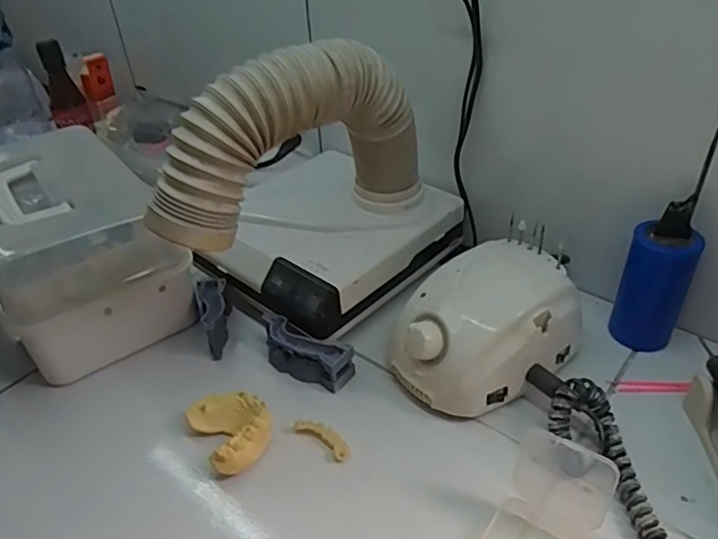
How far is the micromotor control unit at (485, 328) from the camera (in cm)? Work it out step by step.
Edges: (396, 378), (566, 269)
Actual size ~ 16.3 cm
Apparent size = sqrt((566 - 396)**2 + (378 - 269)**2) = 202 px
Focal length ~ 570 px
Distance from the camera = focal length * actual size / apparent size = 570 * 16.3 / 202 = 46.0 cm
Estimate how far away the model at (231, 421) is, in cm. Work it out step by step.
Edges: (206, 396), (247, 468)
Actual size ~ 6.2 cm
Apparent size = sqrt((247 - 206)**2 + (468 - 396)**2) = 83 px
Distance from the camera = focal length * actual size / apparent size = 570 * 6.2 / 83 = 42.6 cm
